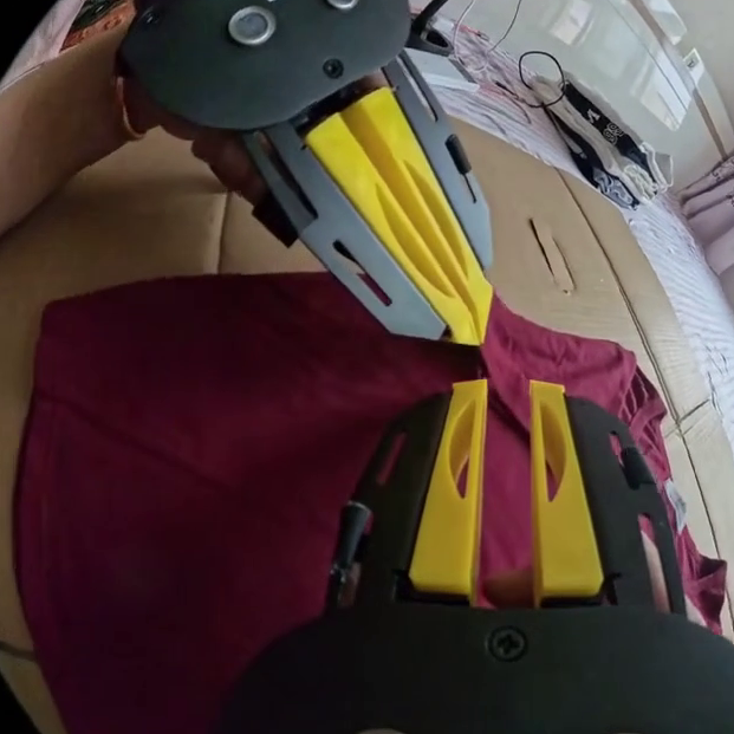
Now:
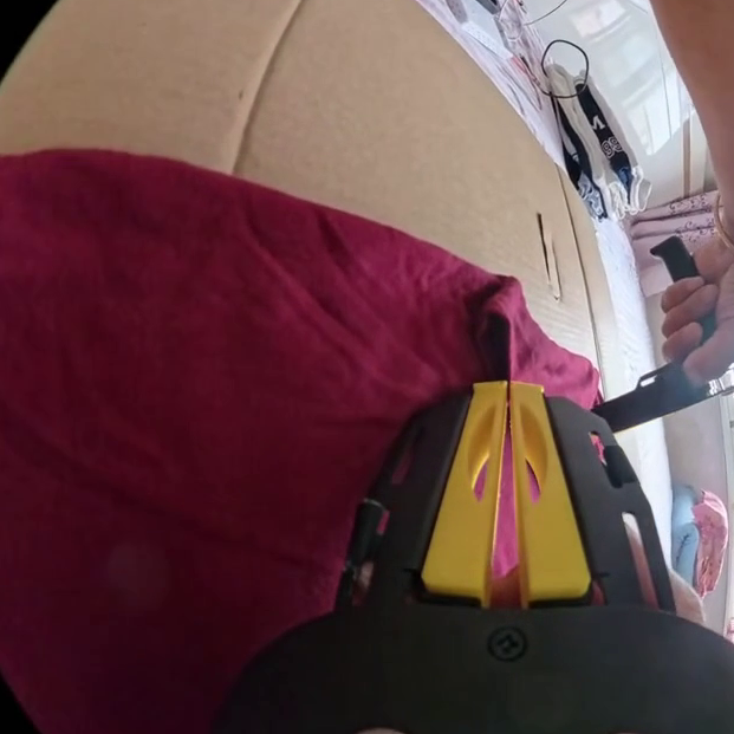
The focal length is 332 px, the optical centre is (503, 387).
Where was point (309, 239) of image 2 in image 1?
[269, 297]
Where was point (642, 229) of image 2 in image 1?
[695, 205]
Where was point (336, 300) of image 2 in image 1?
[296, 333]
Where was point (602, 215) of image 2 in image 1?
[633, 203]
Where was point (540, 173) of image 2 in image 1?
[531, 180]
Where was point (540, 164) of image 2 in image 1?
[531, 173]
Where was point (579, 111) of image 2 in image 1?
[573, 111]
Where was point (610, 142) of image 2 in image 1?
[610, 129]
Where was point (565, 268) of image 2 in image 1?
[579, 262]
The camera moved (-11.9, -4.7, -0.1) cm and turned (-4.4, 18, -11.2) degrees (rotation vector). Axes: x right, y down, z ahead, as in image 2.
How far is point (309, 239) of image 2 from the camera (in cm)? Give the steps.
Same point in image 1: (269, 297)
Lens distortion: too large to triangulate
Depth by eye ≈ 14.5 cm
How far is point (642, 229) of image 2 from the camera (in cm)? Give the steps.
Same point in image 1: (695, 205)
Lens distortion: too large to triangulate
Depth by eye ≈ 267.0 cm
